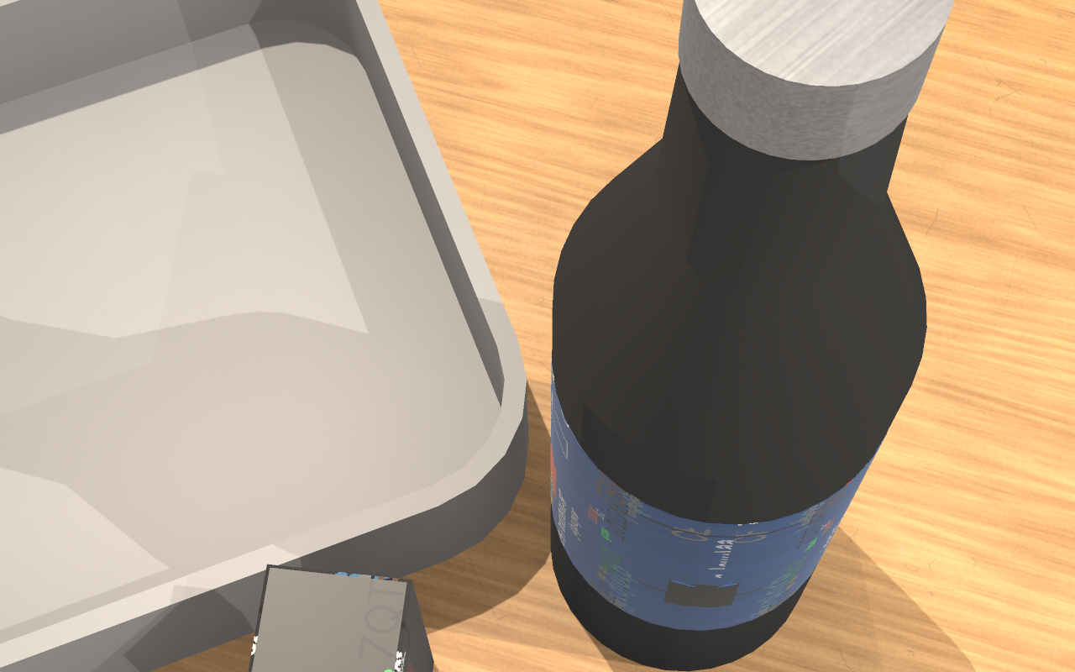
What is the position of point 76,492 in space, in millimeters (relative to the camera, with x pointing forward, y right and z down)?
(416, -107, 36)

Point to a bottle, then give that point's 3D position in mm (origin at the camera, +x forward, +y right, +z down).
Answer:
[736, 328], at (249, 28, -1)

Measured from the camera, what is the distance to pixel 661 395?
0.27 m

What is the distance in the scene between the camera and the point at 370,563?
15.43 inches

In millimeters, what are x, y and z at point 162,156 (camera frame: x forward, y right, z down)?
(450, -94, -45)

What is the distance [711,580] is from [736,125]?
13.9 cm

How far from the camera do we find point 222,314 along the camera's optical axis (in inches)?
17.04

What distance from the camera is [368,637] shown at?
0.33 m

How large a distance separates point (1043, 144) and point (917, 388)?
0.08m

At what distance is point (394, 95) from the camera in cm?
41.3

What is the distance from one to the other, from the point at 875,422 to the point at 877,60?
0.09 metres

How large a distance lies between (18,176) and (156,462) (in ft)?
0.28

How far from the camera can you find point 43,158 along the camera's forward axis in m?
0.45

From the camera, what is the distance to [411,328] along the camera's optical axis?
431mm

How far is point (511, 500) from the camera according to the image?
41.2 centimetres

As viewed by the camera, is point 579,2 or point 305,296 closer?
point 305,296

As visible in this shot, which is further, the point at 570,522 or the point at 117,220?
the point at 117,220

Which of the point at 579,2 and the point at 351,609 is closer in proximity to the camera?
the point at 351,609
